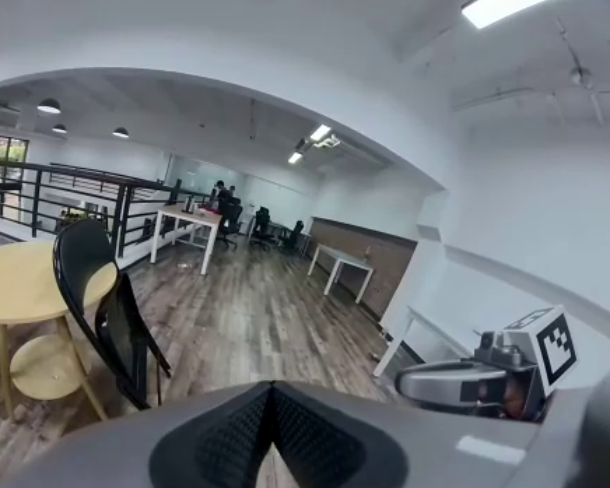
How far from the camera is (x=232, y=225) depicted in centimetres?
452.8

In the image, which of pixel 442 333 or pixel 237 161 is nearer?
pixel 442 333

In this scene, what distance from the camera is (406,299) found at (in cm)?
273.3

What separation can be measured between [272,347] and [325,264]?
13.954 ft

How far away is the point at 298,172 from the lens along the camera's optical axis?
624.2cm

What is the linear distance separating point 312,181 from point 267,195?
1.393 m

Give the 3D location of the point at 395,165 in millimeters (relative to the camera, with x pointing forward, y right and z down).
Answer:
(4126, 1805, -1583)

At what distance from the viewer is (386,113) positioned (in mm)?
2181

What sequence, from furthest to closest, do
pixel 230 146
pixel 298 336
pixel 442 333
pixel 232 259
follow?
pixel 230 146
pixel 232 259
pixel 298 336
pixel 442 333

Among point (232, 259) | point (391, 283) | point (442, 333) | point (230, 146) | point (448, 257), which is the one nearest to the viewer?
point (442, 333)

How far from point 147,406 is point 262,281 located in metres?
2.735

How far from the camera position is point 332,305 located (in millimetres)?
3315

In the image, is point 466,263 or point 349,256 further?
point 349,256

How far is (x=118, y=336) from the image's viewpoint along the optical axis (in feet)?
1.579

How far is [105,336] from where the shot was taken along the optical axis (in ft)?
1.247

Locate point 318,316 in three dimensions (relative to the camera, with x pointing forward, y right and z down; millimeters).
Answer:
(2660, 190, 946)

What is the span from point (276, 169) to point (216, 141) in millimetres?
1907

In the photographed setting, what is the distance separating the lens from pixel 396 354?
2375 mm

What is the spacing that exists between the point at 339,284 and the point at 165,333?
13.012 feet

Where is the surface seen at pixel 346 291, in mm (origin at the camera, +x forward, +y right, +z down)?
(4477, 906, 1007)

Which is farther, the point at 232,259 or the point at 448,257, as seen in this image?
the point at 232,259

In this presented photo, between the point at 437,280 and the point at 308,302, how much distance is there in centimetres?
178.4

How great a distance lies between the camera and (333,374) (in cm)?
158.8
